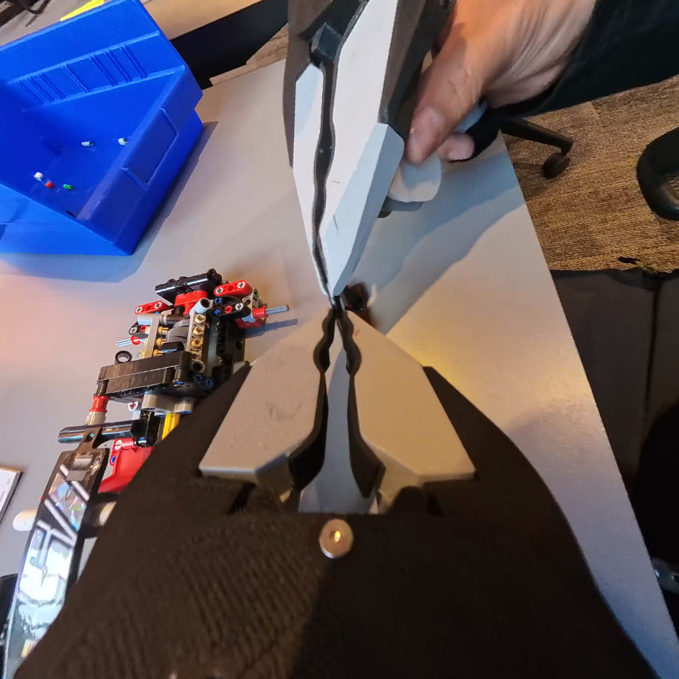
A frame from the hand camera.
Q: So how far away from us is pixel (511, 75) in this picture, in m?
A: Maybe 0.131 m.
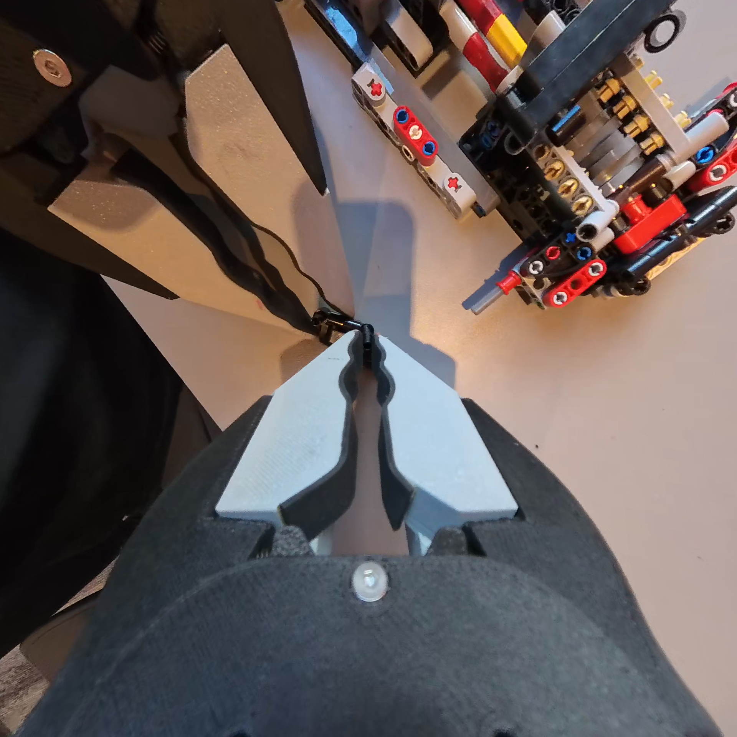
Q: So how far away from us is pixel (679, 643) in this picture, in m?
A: Maybe 0.182 m.
